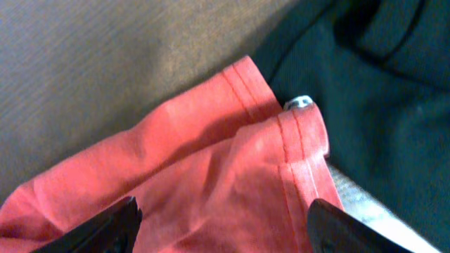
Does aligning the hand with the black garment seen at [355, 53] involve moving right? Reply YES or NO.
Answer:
YES
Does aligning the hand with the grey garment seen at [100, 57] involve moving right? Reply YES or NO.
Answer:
NO
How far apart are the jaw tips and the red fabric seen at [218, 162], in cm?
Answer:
2.1 centimeters
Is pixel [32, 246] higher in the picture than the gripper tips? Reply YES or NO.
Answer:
NO
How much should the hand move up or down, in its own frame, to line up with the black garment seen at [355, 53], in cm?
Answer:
up 5.7 centimeters
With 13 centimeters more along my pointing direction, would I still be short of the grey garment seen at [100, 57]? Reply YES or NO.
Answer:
NO
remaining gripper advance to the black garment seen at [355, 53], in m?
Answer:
0.044 meters
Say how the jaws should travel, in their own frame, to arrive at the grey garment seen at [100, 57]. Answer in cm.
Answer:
left 8.2 centimeters, up 5.0 centimeters and forward 8.4 centimeters
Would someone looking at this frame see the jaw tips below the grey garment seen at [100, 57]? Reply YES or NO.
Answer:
YES
